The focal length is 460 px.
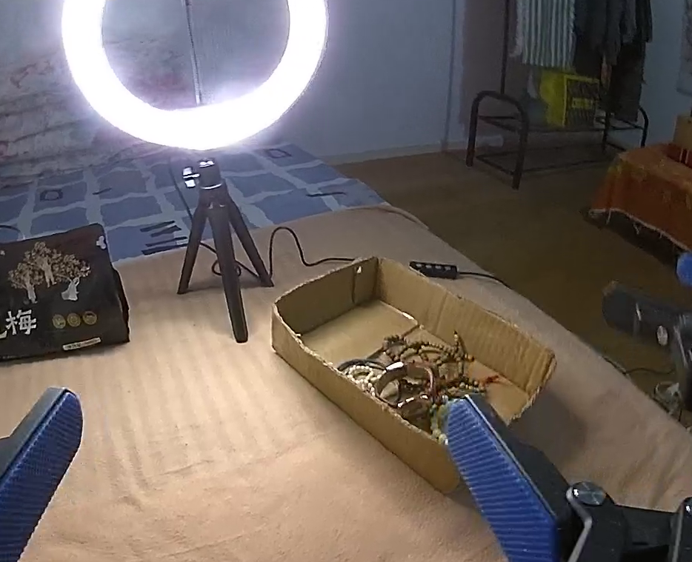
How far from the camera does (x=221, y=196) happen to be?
19.14 inches

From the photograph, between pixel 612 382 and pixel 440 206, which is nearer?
pixel 612 382

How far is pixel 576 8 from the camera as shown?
180.8cm

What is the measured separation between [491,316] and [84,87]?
1.556 feet

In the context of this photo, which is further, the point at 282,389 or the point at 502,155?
the point at 502,155

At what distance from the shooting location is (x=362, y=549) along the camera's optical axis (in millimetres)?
309

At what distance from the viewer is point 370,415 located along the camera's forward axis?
15.11 inches

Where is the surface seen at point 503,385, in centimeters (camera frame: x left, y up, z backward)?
(-17.0, -10.9, -45.7)

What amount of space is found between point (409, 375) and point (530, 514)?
375 millimetres

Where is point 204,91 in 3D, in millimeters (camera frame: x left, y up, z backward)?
(138, 192, -417)

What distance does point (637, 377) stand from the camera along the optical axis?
938mm

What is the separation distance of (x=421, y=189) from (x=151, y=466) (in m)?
1.680

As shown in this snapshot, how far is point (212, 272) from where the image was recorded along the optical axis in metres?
0.623

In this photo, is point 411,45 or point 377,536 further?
point 411,45

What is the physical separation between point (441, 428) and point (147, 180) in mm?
877

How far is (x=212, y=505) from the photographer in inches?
12.93

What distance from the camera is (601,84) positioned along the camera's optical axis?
208.1cm

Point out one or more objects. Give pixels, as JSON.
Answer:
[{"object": "bracelets", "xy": [407, 377]}]
